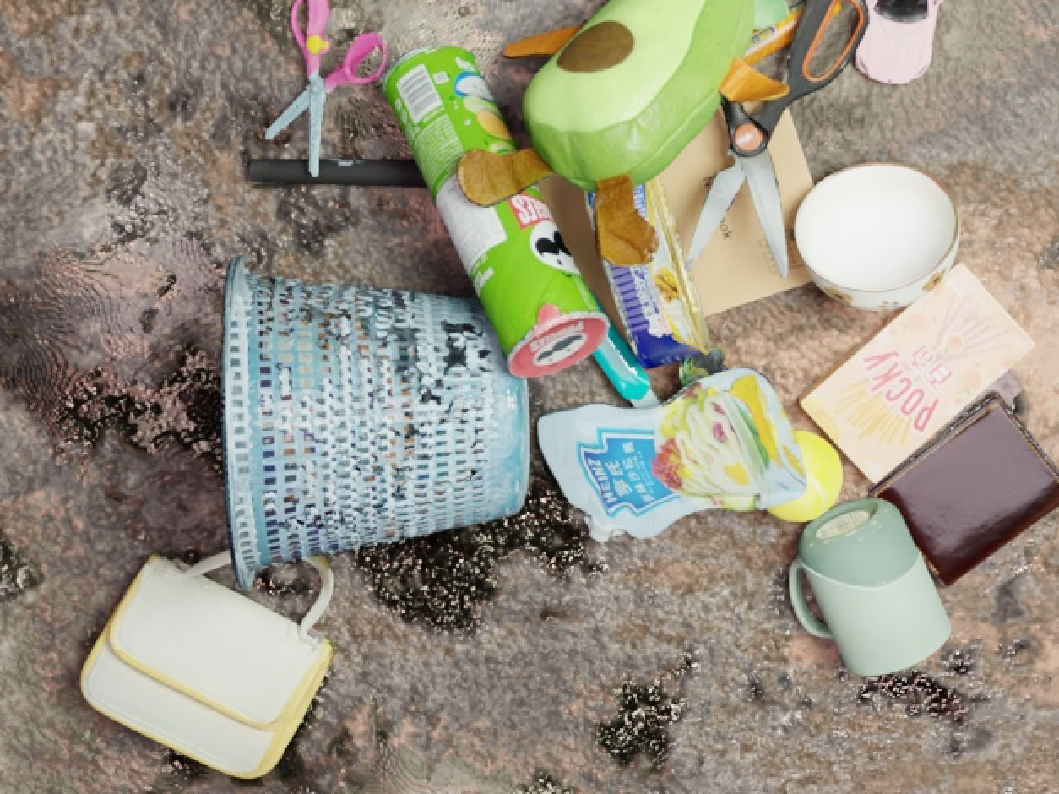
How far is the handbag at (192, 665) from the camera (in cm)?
117.0
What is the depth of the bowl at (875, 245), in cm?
108.7
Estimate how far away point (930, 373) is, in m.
1.116
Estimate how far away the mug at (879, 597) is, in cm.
113.7
